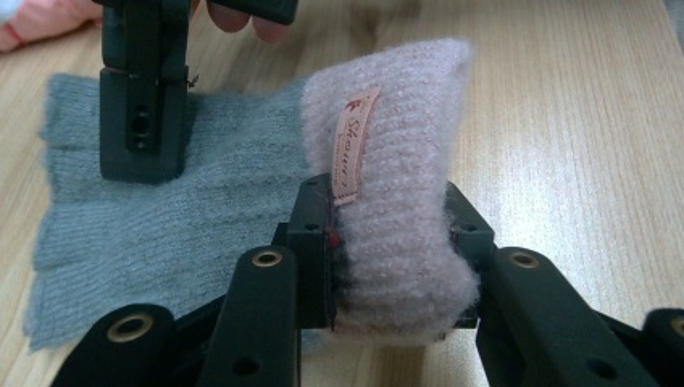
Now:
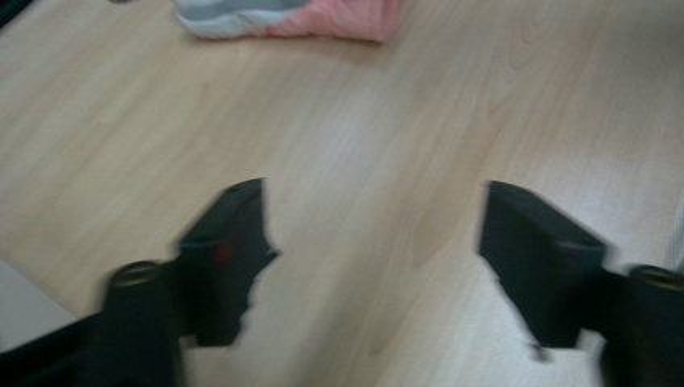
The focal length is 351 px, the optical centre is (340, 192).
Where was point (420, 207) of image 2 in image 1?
hidden
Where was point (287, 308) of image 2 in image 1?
out of view
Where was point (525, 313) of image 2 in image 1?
on the gripper
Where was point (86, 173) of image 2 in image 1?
out of view
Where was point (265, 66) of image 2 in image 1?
[24, 89]
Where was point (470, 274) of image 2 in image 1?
hidden
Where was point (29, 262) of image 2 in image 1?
out of view
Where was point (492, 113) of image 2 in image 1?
[377, 40]
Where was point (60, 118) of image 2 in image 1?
out of view
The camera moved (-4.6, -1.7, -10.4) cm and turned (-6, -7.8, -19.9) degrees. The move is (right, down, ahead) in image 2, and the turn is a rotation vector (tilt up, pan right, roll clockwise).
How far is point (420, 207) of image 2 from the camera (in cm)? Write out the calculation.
Same point in image 1: hidden, so can't triangulate
Estimated depth ≈ 23.2 cm
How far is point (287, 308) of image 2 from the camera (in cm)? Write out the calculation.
Same point in image 1: out of view, so can't triangulate
Estimated depth ≈ 21.6 cm
